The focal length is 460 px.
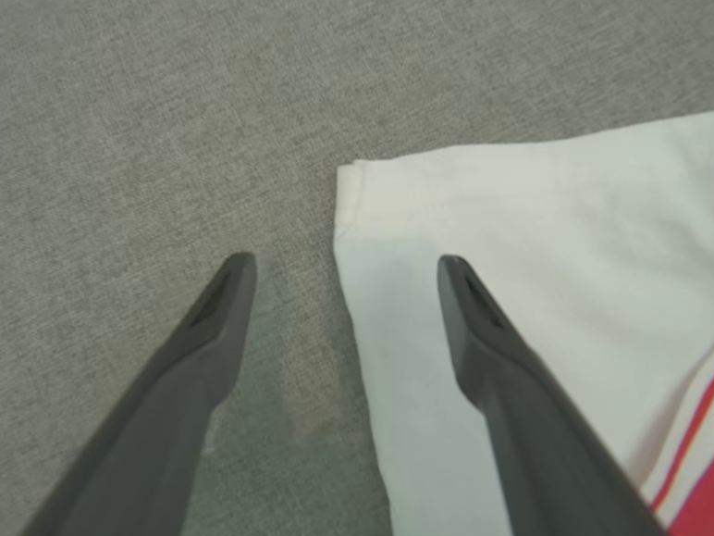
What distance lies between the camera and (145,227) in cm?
13.3

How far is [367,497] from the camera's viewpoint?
12.7 centimetres

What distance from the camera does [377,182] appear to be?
13.7 cm

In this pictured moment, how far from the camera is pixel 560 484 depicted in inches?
2.49

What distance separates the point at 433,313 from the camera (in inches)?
5.23

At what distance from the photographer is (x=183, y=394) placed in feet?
0.235

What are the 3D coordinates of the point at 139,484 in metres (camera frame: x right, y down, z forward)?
(-0.030, 0.029, 0.061)

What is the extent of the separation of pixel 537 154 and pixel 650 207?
0.037 metres

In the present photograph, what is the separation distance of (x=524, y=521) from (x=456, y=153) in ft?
0.340

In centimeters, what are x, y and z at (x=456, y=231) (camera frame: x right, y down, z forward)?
(3.0, -1.1, 13.8)

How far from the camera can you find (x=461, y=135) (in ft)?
0.467

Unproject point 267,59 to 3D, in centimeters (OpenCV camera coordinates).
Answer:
(-3.0, -7.0, 14.5)

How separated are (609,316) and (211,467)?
0.121 metres

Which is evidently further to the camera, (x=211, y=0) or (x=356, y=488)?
(x=211, y=0)

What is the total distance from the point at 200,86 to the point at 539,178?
11.2cm

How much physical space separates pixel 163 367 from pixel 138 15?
0.450 feet

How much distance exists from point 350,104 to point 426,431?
101 mm

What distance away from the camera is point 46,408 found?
0.124 meters

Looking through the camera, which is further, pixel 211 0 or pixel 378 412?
pixel 211 0

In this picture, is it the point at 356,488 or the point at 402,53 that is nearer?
the point at 356,488

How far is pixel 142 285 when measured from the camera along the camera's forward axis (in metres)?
0.131
